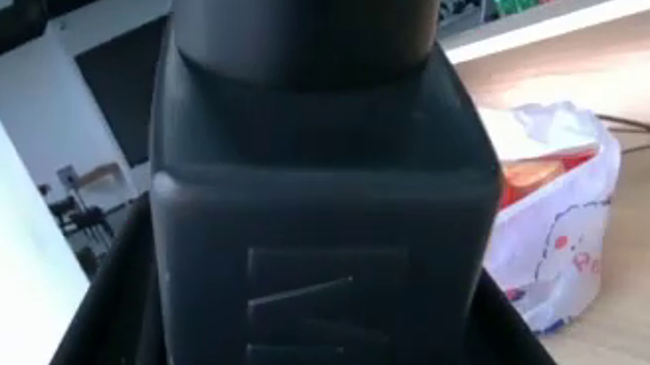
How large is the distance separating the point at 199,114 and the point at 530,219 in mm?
465

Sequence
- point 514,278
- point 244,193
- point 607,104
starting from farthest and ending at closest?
point 607,104 → point 514,278 → point 244,193

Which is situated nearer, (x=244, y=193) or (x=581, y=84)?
(x=244, y=193)

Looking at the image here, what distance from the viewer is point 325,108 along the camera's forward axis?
72 mm

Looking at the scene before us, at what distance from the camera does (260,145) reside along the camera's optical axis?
0.07 m

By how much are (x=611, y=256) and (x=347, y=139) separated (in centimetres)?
56.8

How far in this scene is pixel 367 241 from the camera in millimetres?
67

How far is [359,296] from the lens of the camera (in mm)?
71

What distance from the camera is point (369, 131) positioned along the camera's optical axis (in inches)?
2.74

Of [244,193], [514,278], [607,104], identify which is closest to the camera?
[244,193]

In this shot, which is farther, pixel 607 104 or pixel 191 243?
pixel 607 104

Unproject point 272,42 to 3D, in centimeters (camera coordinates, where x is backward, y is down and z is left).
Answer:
(-7.0, -1.5, 0.6)

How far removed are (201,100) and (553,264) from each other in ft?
1.56

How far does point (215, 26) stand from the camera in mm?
71

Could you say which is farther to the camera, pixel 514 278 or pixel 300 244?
pixel 514 278

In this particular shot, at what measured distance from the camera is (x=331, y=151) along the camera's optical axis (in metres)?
0.07

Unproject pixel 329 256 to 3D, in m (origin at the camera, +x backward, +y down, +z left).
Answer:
(-0.068, 0.008, 0.000)

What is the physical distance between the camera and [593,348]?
468 mm

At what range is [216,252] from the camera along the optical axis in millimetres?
66

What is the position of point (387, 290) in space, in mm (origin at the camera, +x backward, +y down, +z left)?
(-71, 12, -7)

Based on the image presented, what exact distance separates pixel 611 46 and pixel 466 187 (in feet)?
2.85

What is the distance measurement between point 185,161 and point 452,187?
26 millimetres
